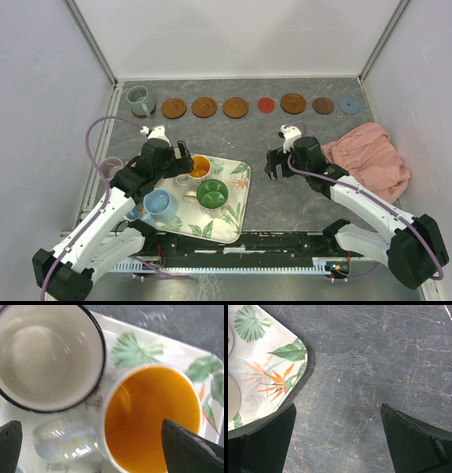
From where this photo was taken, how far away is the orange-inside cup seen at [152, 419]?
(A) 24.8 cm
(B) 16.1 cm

(A)

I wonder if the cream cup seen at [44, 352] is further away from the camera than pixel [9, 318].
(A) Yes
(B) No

(A)

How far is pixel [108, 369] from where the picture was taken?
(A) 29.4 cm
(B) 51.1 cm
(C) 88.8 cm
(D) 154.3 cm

(A)

